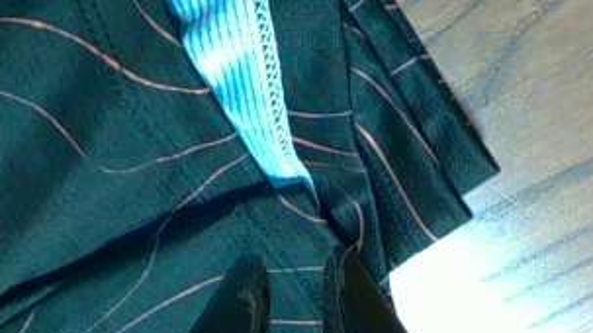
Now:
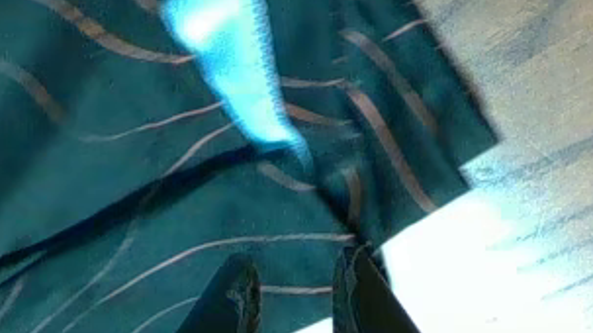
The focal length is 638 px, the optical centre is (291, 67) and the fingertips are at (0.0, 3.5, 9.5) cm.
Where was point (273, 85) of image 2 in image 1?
[283, 118]
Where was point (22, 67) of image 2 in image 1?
[39, 102]
